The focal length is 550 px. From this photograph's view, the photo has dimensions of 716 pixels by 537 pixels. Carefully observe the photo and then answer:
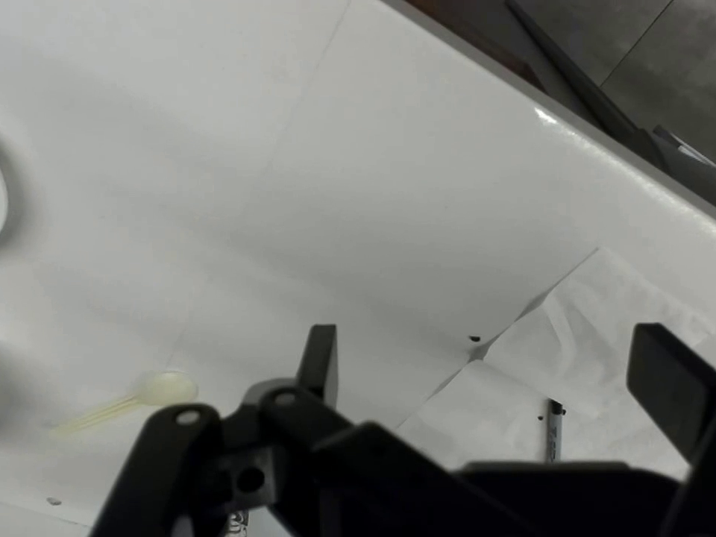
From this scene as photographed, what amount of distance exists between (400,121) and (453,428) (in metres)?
0.273

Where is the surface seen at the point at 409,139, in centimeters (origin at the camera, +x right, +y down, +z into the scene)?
(3.0, -7.6, 31.9)

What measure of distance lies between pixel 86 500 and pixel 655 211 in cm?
57.9

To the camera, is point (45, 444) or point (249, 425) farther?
point (45, 444)

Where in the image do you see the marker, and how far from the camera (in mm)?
[553,432], 451 mm

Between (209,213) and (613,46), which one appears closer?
(209,213)

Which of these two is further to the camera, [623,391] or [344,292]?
[623,391]

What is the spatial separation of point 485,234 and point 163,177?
20.6 centimetres

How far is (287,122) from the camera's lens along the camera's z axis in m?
0.318

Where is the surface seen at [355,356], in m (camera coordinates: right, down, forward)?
(-0.002, 0.068, 0.422)

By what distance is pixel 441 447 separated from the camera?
1.567 ft

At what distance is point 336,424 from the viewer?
103 millimetres

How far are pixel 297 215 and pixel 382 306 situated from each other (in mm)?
92

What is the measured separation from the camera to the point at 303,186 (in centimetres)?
34.1

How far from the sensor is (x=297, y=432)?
10.3 cm

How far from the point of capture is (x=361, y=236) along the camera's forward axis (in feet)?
1.178

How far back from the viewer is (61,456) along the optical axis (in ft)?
1.700

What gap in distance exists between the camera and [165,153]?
1.096 feet
